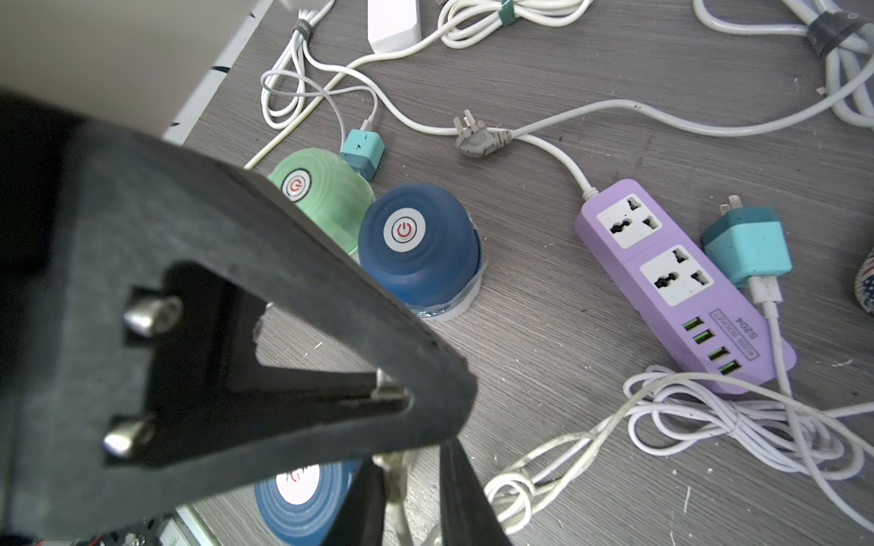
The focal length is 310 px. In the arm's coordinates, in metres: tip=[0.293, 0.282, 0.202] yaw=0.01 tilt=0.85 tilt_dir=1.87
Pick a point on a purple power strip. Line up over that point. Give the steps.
Purple power strip: at (708, 326)
Going straight down, the gripper lands at: (422, 450)
Gap right in the picture: about 0.154 m
Gap up in the picture: about 0.055 m
Picture right, in the arm's axes = (cos(yaw), sin(yaw)) = (cos(0.01), sin(0.01)) = (1.000, 0.010)
Picture up, in the arm's axes = (-sin(yaw), cos(yaw)) = (-0.010, 1.000)
Move = gap right * picture right + gap up * picture up = 0.154 * (1.000, 0.010) + 0.055 * (-0.010, 1.000) = (0.153, 0.057) m
Goal = tip + move = (0.293, 0.282) + (0.153, 0.057) = (0.446, 0.339) m
Distance to move = sqrt(0.153^2 + 0.057^2) = 0.163 m
Lined up before moving (within 0.02 m)? 0.163 >= 0.02, so no
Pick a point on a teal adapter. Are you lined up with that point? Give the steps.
Teal adapter: at (362, 150)
Going straight down, the gripper lands at: (422, 450)
Gap right in the picture: about -0.119 m
Gap up in the picture: about 0.252 m
Picture right, in the arm's axes = (cos(yaw), sin(yaw)) = (cos(0.01), sin(0.01)) = (1.000, 0.010)
Picture up, in the arm's axes = (-sin(yaw), cos(yaw)) = (-0.010, 1.000)
Move = gap right * picture right + gap up * picture up = -0.119 * (1.000, 0.010) + 0.252 * (-0.010, 1.000) = (-0.122, 0.251) m
Goal = tip + move = (0.293, 0.282) + (-0.122, 0.251) = (0.171, 0.533) m
Distance to move = sqrt((-0.122)^2 + 0.251^2) = 0.279 m
Lined up (within 0.02 m)? 0.279 >= 0.02, so no
